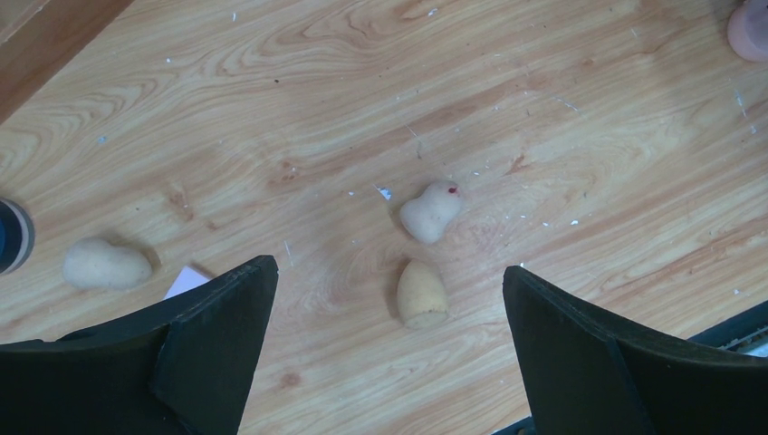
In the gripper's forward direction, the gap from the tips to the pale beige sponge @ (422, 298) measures 62 mm.
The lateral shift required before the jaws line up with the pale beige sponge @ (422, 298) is 23 mm right.
